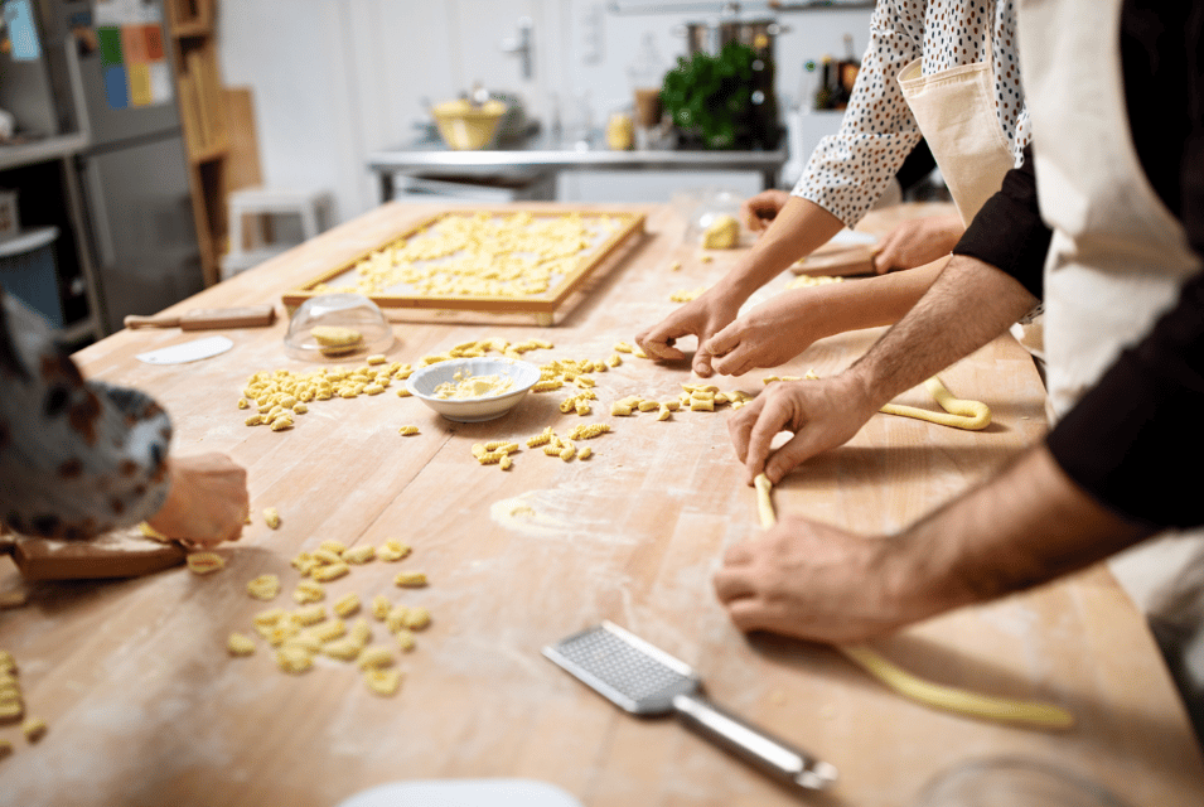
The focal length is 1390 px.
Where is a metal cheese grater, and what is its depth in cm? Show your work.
Pixel: (677, 695)
Edges: (564, 639), (828, 783)
Size in the image = √((828 − 564)² + (783 − 639)²) = 301 px
True size ≈ 23.4 cm
Distance = focal length × true size ÷ size in the image = 1390 × 23.4 ÷ 301 = 108.1 cm
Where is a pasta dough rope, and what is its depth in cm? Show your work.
Pixel: (923, 686)
Edges: (757, 505), (1069, 726)
Size in the image = √((1069 − 757)² + (726 − 505)²) = 382 px
True size ≈ 29.4 cm
Distance = focal length × true size ÷ size in the image = 1390 × 29.4 ÷ 382 = 107.0 cm
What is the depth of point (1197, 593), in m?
1.142
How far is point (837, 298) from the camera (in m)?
1.607
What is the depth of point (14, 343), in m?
1.072
